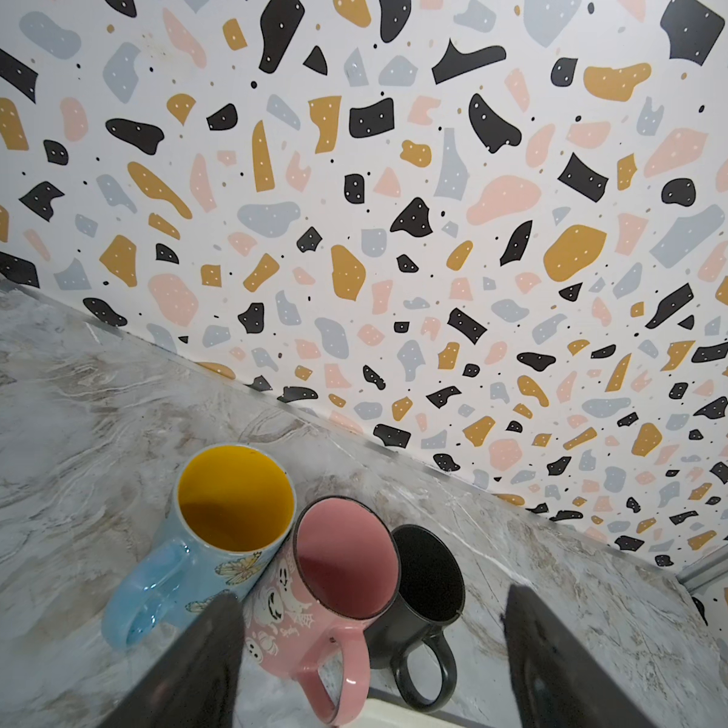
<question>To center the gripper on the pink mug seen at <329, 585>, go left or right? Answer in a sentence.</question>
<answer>For alignment with the pink mug seen at <329, 585>, the direction of travel is left.</answer>
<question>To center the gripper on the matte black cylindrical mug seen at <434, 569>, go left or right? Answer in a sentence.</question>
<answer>For alignment with the matte black cylindrical mug seen at <434, 569>, the direction of travel is right.</answer>
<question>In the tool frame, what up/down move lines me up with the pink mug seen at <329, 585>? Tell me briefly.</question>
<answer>The gripper should go 8.9 inches down.</answer>
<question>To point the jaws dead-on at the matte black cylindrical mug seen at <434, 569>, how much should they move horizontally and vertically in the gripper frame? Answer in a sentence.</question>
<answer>The gripper should go 2.2 inches to the right and 8.9 inches down.</answer>
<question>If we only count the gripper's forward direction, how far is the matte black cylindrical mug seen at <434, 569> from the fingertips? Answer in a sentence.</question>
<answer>The axial distance from the jaws to the matte black cylindrical mug seen at <434, 569> is 8.0 inches.</answer>
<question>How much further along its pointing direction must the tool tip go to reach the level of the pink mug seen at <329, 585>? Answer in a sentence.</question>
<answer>For the fingertips to be even with the pink mug seen at <329, 585>, the arm must advance 7.4 inches.</answer>
